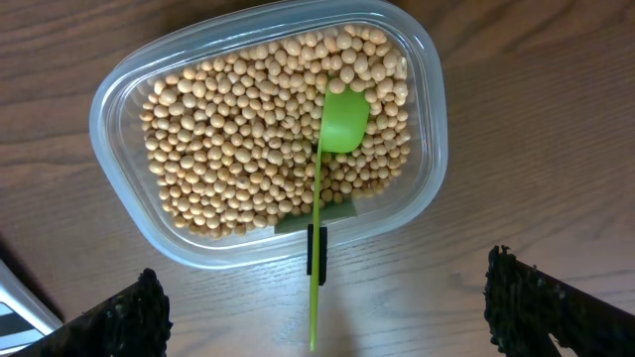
For this image, is the beans located at (238,149) less than 40 cm away from the camera?
Yes
For this image, is the green scoop located at (317,188) less than 9 cm away from the camera?
No
Depth of the spot at pixel (552,21) from the viewer (centimeters)? Roughly is fine.
Roughly 20 cm.
How far back from the lens is the spot at pixel (403,127) (centimeters)? Roughly is fine.
Close to 17 cm.
Please report the distance between the lens and the spot at pixel (162,153). Give it in centimeters. Roughly is fine.
The camera is 16 cm from the spot at pixel (162,153).
What's the camera depth reading for the spot at pixel (186,95) (centimeters)? Roughly is fine.
Estimated at 16 cm.
Where along the depth axis is the spot at pixel (530,169), counting from the camera (centimeters)? Roughly is fine.
About 25 cm from the camera.
